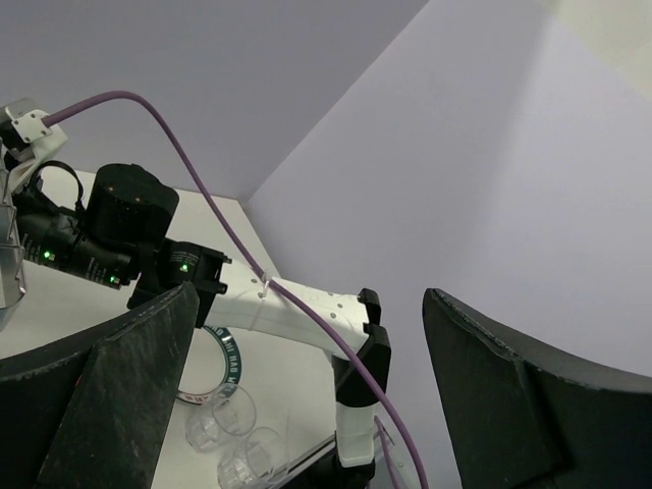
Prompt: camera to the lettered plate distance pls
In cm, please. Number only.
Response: 77.1

